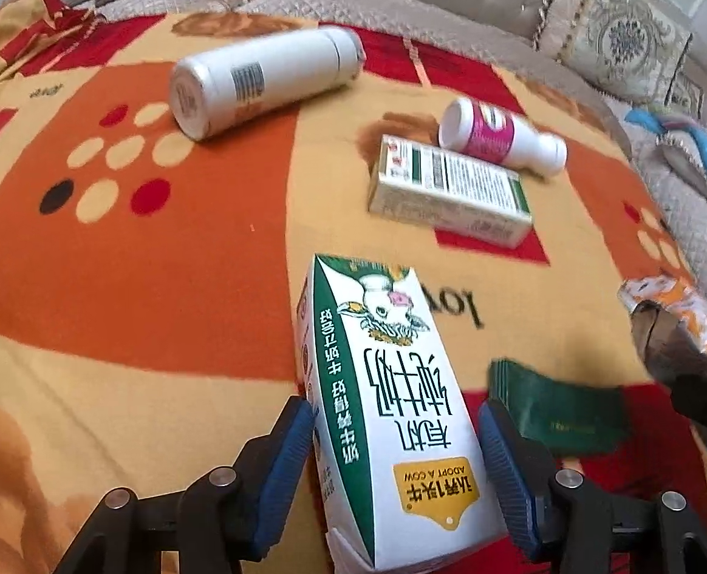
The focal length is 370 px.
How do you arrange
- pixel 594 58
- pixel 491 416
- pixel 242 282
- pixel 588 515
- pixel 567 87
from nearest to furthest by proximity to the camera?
pixel 588 515, pixel 491 416, pixel 242 282, pixel 567 87, pixel 594 58

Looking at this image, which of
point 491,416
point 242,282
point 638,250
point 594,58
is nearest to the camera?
point 491,416

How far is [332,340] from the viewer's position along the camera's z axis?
12.5 cm

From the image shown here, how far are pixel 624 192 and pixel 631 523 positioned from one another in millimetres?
425

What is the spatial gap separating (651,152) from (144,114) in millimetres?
1406

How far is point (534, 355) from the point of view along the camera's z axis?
0.194 meters

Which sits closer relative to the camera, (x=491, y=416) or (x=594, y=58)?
(x=491, y=416)

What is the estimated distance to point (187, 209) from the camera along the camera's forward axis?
20.8cm

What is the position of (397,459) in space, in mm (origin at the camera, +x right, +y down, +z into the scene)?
(12, 49, 97)

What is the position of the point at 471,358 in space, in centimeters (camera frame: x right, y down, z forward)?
(6.1, 3.7, 18.5)

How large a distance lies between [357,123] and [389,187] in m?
0.111

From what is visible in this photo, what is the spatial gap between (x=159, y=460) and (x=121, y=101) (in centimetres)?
31.4

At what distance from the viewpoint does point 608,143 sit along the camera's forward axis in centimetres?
43.1

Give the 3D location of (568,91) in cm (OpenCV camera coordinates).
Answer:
(65.1, -63.9, 91.9)

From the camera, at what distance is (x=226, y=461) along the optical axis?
13.6 centimetres

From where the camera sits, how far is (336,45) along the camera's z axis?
270 millimetres

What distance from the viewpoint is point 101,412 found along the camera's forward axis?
0.440 ft

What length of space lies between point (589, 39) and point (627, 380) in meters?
1.500

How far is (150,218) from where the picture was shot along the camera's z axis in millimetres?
200

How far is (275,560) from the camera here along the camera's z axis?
0.381 ft

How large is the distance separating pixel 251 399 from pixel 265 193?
0.424 ft

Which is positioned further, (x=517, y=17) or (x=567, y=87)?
(x=517, y=17)

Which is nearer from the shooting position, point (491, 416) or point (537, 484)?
point (537, 484)
